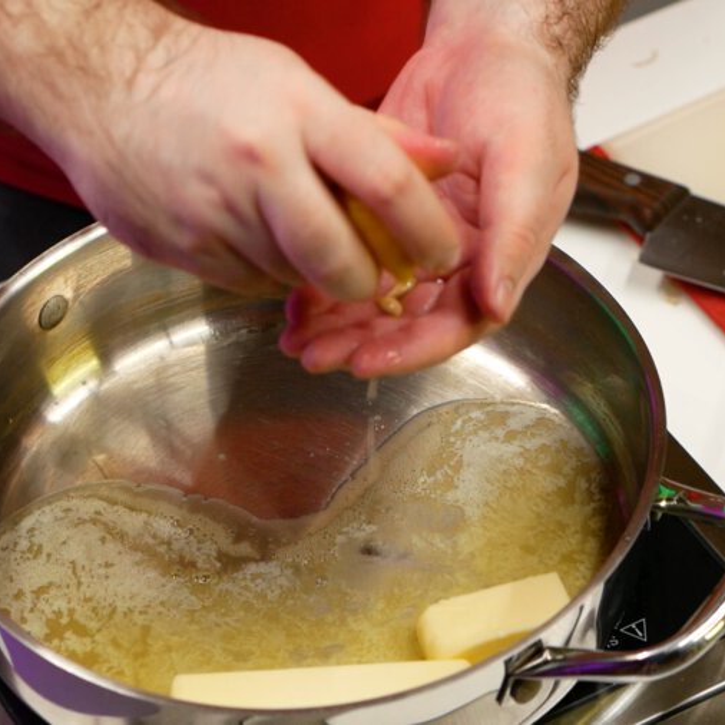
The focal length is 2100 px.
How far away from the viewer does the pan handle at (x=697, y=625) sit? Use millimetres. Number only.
711

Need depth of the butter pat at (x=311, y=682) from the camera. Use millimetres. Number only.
744

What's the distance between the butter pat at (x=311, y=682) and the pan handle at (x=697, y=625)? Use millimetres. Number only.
136

